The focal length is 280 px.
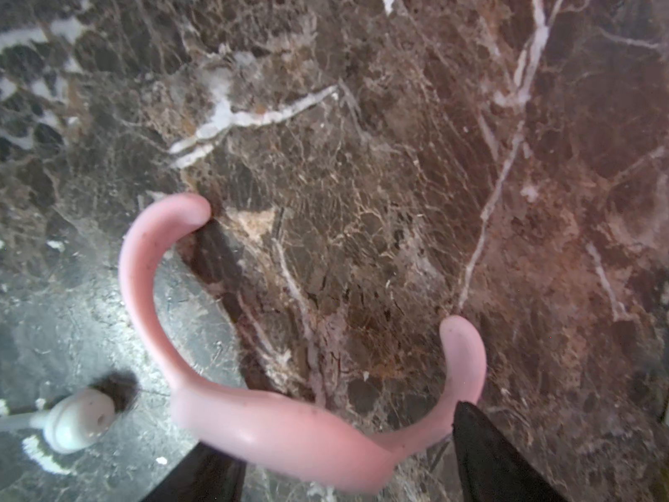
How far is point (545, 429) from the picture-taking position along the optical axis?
0.136 m

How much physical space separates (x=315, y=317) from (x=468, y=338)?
69 millimetres

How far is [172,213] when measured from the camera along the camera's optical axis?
10.6cm

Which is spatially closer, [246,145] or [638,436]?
[246,145]

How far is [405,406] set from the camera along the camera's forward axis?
12.8 cm

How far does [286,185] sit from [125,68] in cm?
7.0

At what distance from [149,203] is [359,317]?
95 mm

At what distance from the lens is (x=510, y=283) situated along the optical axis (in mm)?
130

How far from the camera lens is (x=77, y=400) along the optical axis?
0.103 metres

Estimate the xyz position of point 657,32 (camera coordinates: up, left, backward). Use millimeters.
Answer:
(98, -156, -131)

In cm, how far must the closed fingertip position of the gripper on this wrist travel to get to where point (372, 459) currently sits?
2.4

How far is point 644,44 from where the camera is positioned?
13.0 centimetres

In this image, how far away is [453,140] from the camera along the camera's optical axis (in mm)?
124

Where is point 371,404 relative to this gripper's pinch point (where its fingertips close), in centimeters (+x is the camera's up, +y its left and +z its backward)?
(-1.3, -1.2, -3.3)

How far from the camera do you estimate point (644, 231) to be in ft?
0.445

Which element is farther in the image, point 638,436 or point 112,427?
point 638,436

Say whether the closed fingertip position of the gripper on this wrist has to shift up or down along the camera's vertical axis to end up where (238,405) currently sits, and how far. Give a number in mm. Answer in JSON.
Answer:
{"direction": "up", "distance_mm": 17}

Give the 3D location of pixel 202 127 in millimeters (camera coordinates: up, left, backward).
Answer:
(45, 51, -114)

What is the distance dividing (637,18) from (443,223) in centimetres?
13.1

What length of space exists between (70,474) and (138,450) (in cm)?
2.6

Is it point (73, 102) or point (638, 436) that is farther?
point (638, 436)

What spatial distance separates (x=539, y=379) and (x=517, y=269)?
0.054 metres

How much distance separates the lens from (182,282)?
11.7cm

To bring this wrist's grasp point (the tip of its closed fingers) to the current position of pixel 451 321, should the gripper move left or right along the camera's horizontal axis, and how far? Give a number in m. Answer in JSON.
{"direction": "right", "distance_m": 0.049}

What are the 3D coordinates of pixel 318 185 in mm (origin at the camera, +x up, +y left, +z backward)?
(26, 6, -119)
